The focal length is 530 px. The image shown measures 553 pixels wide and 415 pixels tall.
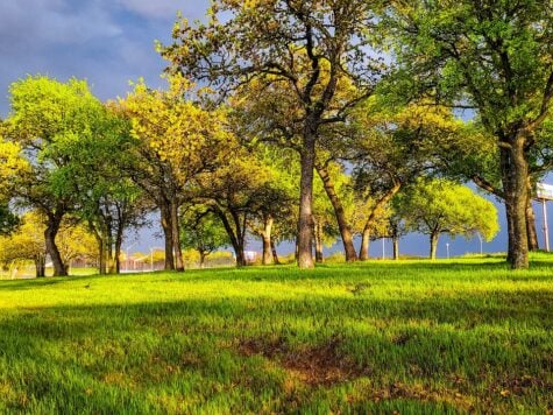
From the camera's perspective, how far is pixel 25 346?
7671mm

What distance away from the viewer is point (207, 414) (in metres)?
4.30

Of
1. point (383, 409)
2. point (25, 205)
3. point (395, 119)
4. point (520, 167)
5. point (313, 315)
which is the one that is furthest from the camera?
point (25, 205)

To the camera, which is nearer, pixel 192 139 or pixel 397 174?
pixel 192 139

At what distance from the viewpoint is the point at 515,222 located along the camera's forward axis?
1932 centimetres

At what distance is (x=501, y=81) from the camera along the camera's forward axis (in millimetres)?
23340

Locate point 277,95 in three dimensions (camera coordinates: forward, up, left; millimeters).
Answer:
(32780, 6959, -62)

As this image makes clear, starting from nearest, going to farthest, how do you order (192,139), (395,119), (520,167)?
1. (520,167)
2. (192,139)
3. (395,119)

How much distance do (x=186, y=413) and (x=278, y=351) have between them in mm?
2383

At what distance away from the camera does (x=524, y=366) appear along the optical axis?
545 cm

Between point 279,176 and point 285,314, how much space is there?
42.2m

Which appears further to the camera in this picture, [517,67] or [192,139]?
[192,139]

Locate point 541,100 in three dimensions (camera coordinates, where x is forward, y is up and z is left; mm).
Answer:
(20204, 3985, -9914)

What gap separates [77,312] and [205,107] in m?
15.0

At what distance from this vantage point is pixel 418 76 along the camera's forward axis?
21.6 meters

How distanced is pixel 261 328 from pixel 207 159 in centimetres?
2703

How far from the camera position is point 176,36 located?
23089 mm

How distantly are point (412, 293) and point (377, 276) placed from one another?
4.95m

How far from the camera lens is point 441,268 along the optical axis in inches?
803

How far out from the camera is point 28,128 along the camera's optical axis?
41.7 meters

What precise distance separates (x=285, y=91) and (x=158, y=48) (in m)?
11.8

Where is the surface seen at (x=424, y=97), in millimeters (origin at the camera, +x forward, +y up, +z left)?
(22207, 4565, -6121)

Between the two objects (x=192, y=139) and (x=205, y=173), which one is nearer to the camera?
(x=192, y=139)
